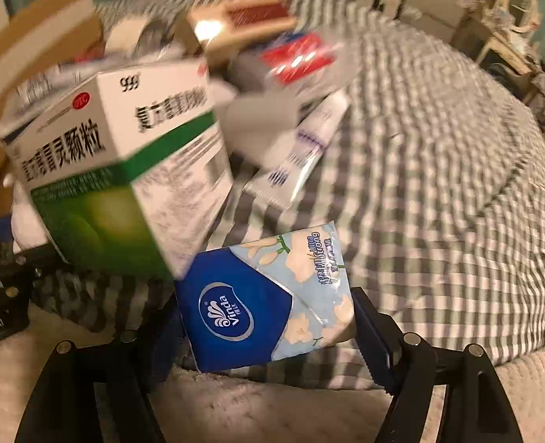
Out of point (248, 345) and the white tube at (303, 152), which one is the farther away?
the white tube at (303, 152)
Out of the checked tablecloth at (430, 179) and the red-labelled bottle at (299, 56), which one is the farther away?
the checked tablecloth
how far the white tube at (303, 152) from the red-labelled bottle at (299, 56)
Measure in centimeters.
7.3 centimeters
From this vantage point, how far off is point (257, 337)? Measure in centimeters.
9.0 centimeters
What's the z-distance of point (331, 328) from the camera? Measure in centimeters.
9.2 centimeters
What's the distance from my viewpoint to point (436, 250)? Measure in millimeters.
154 millimeters
